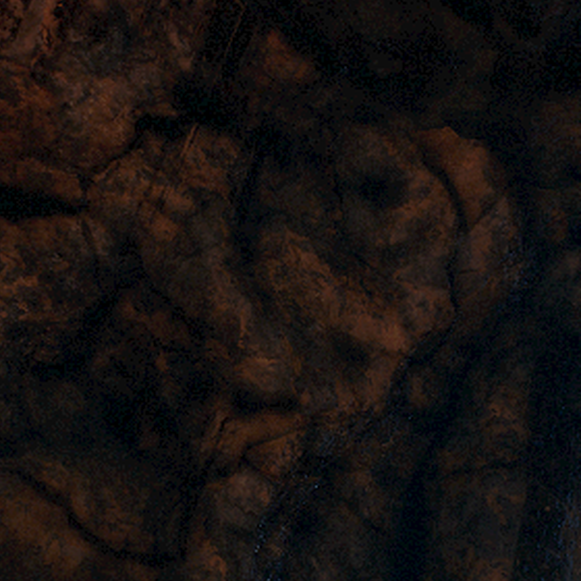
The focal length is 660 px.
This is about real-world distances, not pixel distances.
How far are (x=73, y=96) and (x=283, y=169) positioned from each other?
1.81 meters

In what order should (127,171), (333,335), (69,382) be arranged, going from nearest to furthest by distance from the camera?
(127,171) → (69,382) → (333,335)

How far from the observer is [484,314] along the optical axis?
616 cm

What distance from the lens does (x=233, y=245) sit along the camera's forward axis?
502cm

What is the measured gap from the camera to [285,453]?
4.74 meters

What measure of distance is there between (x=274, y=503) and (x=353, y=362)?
1395 millimetres

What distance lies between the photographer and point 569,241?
6.22 metres

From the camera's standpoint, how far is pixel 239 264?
5109mm

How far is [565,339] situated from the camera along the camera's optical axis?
6.19 metres

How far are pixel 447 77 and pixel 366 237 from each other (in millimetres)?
1366

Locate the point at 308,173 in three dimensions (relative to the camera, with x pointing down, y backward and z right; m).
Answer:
(-0.93, -5.54, 0.17)

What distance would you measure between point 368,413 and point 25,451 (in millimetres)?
2635

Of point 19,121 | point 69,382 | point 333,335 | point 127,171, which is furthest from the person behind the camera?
point 333,335

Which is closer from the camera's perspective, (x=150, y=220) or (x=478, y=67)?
(x=478, y=67)

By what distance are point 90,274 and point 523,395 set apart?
3.89 metres

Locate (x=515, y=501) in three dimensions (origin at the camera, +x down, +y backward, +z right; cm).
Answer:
(183, -546, 196)

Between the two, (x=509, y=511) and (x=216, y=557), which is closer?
(x=216, y=557)

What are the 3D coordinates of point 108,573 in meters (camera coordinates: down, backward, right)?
(1.90, -4.38, -1.20)

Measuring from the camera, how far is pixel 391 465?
6151 millimetres

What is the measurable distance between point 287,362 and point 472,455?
218 cm

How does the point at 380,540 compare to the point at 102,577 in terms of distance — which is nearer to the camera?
the point at 102,577

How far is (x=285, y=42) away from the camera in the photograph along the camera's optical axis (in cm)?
472

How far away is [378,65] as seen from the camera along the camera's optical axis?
4.65 metres
